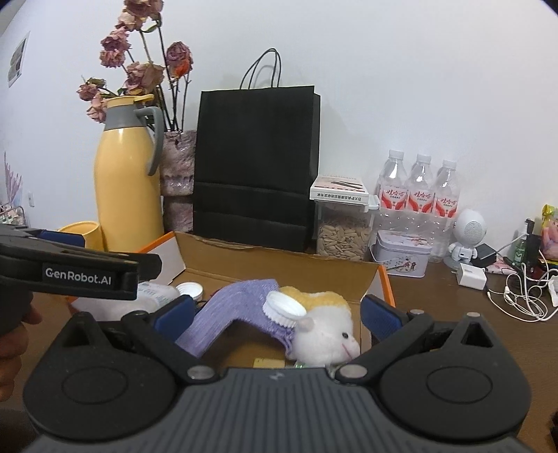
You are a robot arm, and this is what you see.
Tell me how far into the scene point [251, 276] sits, measured from the camera. In cm, please. Round it.

around 39 cm

I need to know which is nearer the camera, point [132, 425] or point [100, 336].

point [132, 425]

How much deeper does point [234, 279] sit in the image than point [294, 393] in cm? Round it.

around 35 cm

